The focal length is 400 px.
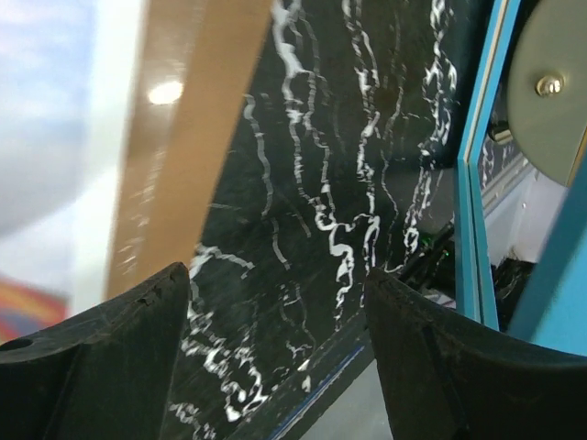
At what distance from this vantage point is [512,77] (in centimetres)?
39.1

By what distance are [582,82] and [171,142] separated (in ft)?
1.170

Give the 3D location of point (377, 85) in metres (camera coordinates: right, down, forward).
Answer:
(0.061, -0.098, 0.291)

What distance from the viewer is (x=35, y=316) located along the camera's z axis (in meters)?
0.180

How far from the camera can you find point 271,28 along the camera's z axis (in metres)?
0.209

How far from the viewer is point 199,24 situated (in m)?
0.181

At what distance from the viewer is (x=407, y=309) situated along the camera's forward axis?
3.93 inches

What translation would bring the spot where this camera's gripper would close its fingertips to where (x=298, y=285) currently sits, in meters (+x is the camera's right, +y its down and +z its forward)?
(0.011, 0.035, 0.177)

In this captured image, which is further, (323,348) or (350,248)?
(323,348)

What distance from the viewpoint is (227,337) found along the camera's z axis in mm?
290

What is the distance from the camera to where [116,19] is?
156 millimetres

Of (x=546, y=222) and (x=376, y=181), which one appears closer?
(x=376, y=181)

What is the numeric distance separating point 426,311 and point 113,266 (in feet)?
0.530

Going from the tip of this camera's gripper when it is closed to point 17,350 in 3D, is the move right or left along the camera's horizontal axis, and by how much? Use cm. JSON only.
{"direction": "left", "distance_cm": 4.1}

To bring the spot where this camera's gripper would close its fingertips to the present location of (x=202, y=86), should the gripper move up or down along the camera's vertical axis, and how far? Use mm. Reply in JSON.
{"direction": "up", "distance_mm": 85}

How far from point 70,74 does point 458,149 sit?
1.257 feet

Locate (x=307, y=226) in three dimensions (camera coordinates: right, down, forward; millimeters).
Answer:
(11, 5, 303)

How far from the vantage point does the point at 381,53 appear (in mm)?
279

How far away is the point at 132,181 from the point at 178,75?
0.179 ft

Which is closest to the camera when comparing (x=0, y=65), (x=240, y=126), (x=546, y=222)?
(x=0, y=65)

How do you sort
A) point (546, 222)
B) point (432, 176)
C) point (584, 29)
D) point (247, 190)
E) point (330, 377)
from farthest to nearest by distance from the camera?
1. point (546, 222)
2. point (330, 377)
3. point (432, 176)
4. point (584, 29)
5. point (247, 190)

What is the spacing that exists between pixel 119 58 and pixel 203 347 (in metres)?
0.193

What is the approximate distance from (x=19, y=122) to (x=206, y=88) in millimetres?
84

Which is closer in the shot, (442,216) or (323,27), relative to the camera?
(323,27)

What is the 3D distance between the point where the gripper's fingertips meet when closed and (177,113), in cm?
9.6

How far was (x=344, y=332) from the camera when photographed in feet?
1.376

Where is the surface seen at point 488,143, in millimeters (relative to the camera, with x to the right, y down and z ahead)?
(232, -91, 477)
